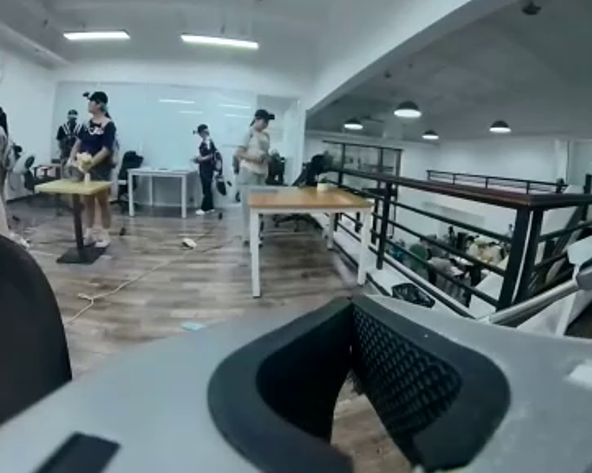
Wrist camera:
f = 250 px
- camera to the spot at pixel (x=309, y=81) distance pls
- 446.3 centimetres
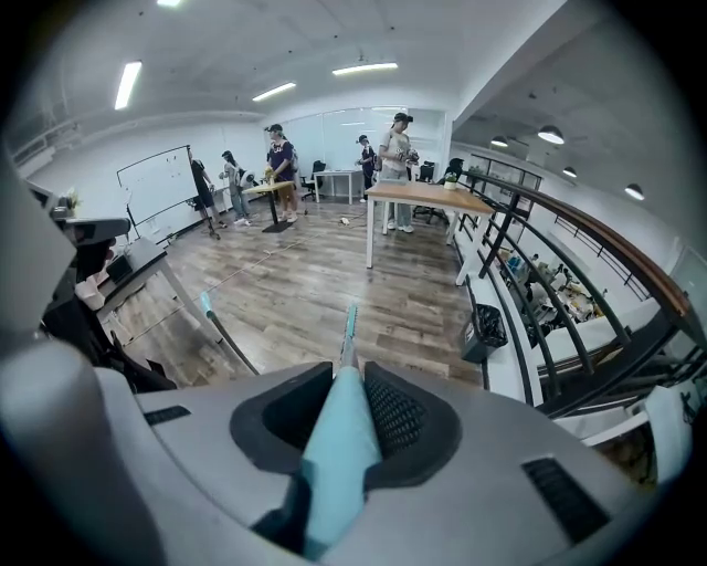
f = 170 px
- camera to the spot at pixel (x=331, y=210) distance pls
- 332.5 centimetres
